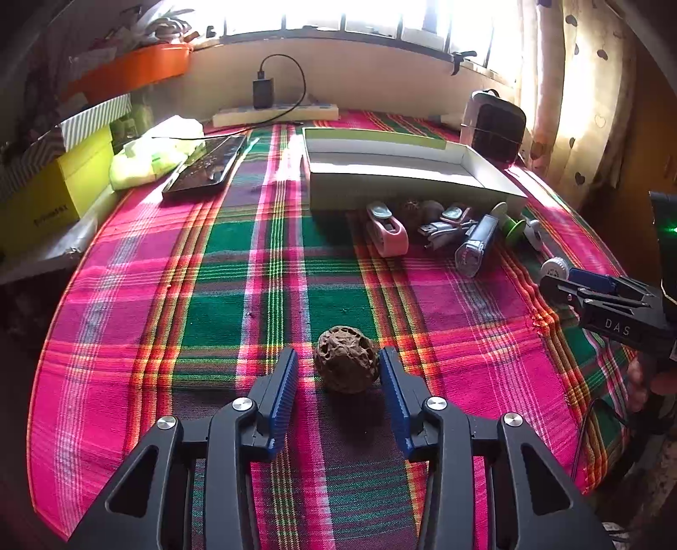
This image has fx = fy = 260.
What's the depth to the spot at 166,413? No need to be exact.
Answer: 0.10 m.
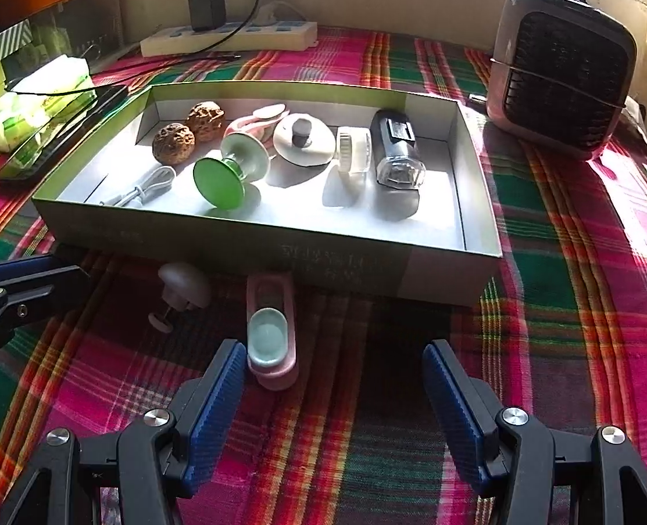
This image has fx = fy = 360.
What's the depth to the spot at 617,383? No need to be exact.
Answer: 0.12 m.
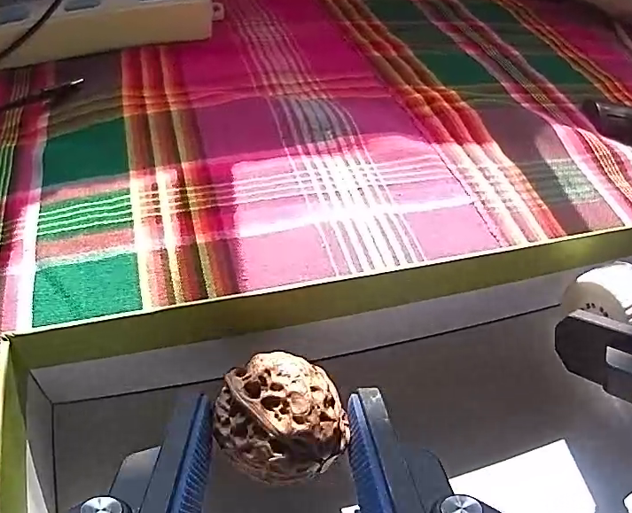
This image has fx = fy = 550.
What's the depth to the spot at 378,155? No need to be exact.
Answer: 0.22 m.
